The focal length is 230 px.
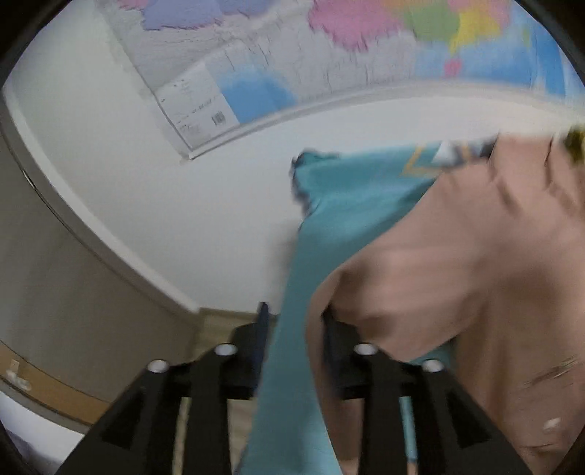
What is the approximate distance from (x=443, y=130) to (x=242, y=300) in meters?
0.947

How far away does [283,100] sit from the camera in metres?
0.293

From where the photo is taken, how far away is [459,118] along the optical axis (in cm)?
22.9

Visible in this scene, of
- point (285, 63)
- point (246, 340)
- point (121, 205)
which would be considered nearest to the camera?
point (246, 340)

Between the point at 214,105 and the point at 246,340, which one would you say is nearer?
the point at 246,340

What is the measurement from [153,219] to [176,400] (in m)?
0.728

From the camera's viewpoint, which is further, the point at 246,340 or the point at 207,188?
the point at 207,188

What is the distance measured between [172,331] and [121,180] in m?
0.935

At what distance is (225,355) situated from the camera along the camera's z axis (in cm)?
7.1

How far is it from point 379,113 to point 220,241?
53.2 cm

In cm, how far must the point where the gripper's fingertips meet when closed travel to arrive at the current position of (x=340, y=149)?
29.6

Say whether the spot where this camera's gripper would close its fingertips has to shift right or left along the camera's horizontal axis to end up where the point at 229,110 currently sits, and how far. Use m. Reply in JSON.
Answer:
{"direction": "left", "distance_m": 0.110}

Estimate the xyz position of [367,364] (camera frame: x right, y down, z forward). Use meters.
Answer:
(0.025, 0.040, 0.068)

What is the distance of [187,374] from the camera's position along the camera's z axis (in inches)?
2.59

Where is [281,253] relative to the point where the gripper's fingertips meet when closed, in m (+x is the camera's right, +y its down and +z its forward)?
(-0.035, -0.020, 0.484)

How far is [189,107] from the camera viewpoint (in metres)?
0.320

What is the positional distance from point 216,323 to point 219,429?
126.6 cm

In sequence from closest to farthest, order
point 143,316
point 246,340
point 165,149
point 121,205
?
point 246,340
point 165,149
point 121,205
point 143,316

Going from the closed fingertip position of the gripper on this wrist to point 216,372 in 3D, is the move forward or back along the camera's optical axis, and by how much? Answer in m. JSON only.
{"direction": "back", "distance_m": 0.068}

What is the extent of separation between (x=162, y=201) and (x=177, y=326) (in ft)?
2.923

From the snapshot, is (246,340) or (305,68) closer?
(246,340)

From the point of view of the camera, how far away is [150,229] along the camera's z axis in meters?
0.687

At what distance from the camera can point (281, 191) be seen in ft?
1.432

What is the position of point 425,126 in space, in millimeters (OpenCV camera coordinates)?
(199, -184, 263)

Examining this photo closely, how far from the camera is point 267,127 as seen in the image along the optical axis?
0.337m

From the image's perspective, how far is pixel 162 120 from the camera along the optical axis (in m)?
0.346

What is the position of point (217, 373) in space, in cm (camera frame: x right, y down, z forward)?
(-2.5, 4.1, 6.2)
